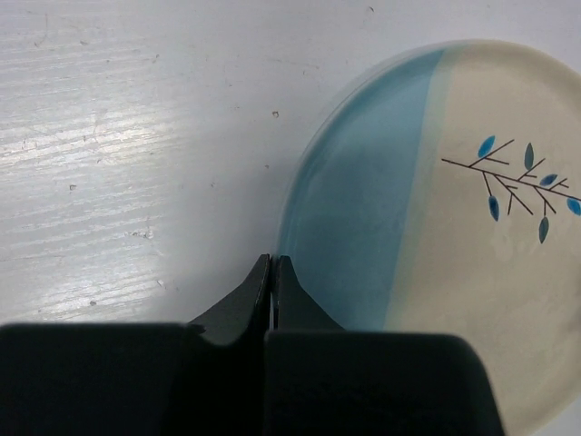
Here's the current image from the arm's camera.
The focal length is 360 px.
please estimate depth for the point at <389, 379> 3.1 cm
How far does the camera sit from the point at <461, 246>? 17.0 cm
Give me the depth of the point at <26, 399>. 3.0 cm
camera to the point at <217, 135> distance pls 14.8 cm
